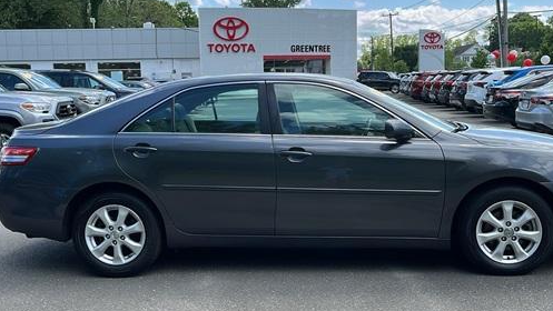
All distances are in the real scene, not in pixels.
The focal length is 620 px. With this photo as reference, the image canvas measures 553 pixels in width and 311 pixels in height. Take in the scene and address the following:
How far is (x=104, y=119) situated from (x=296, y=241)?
1786 millimetres

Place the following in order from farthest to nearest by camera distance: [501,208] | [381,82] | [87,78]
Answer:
[381,82] → [87,78] → [501,208]

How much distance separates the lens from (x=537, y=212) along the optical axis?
14.9 feet

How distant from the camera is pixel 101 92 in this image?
15.4 m

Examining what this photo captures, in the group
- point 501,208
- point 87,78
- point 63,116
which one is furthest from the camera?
point 87,78

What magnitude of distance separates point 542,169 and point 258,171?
83.0 inches

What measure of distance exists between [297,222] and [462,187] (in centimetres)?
126

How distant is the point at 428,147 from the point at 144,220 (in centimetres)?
224

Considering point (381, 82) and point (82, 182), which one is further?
point (381, 82)

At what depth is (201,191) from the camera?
15.6 ft

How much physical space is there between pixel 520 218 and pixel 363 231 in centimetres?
117

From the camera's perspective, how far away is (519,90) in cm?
1489

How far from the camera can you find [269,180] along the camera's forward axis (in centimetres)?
466

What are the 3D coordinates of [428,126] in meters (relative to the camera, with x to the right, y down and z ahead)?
(1.18, -0.23, 4.75)

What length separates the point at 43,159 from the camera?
4887mm

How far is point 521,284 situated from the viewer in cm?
449

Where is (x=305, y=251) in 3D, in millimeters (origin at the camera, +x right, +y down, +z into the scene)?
(252, 836, 5382)

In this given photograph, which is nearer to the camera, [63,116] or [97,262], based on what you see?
[97,262]

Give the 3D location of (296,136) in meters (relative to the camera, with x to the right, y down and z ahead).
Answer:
(0.15, -0.15, 4.71)

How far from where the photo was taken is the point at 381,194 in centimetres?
460

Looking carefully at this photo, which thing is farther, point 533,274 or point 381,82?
point 381,82

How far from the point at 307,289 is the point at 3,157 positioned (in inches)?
103

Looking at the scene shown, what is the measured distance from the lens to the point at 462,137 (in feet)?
15.5
